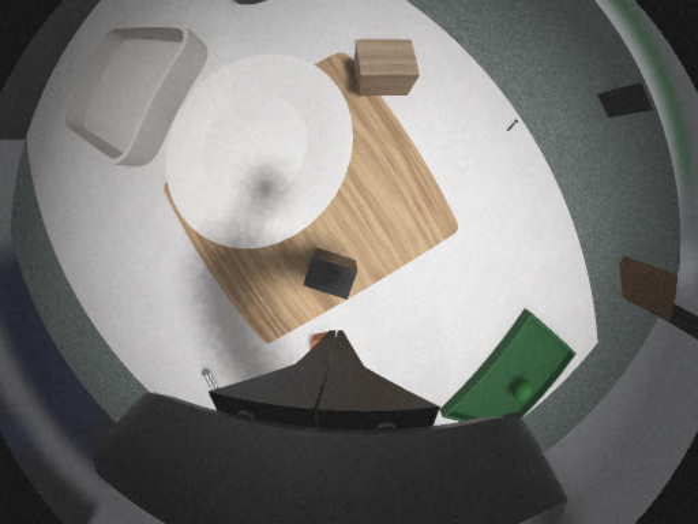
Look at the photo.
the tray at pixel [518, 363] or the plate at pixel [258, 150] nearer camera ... The plate
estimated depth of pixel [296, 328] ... 30 centimeters
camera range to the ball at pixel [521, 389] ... 30 centimeters
